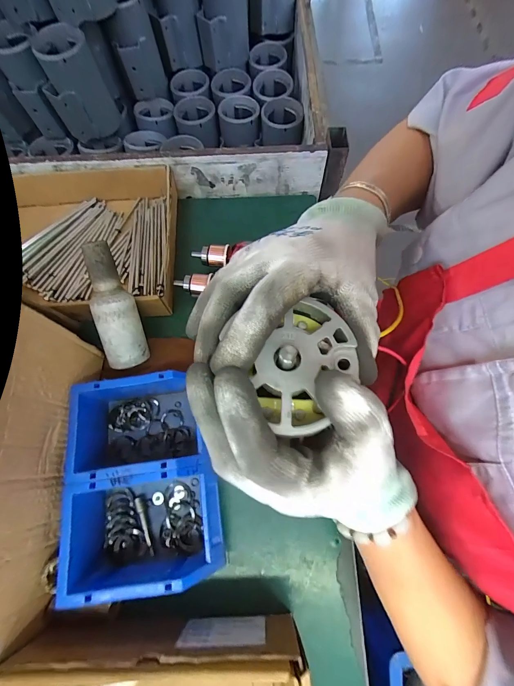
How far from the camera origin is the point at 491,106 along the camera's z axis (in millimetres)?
229

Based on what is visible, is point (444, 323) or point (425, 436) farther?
point (444, 323)

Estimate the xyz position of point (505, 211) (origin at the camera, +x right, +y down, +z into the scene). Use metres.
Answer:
(0.154, -0.081, 0.189)

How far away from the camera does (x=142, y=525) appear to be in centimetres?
35.9

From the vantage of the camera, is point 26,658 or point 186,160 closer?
point 26,658

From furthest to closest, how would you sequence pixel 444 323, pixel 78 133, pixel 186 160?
pixel 78 133, pixel 186 160, pixel 444 323

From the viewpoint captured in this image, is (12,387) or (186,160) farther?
(186,160)

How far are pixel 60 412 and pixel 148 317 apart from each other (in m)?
0.17

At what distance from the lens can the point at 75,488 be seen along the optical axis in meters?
0.32

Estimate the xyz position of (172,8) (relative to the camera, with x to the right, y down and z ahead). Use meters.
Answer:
(-0.153, -0.603, 0.549)

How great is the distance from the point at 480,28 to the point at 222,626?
292.4 cm

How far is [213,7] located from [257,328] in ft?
2.37

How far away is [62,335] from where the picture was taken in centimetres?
34.8

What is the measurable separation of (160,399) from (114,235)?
29.0 cm

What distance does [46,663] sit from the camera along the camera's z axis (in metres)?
0.25

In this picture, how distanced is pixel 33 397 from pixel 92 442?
0.11 m

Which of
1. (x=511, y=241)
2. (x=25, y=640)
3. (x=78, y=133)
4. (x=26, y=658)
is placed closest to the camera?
(x=511, y=241)

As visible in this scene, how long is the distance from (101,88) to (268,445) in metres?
0.69

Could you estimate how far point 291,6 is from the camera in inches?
23.92

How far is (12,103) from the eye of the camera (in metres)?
0.54

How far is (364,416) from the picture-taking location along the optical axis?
0.463ft

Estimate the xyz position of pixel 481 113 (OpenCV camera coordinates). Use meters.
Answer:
(0.175, -0.178, 0.236)

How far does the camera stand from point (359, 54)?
5.441ft
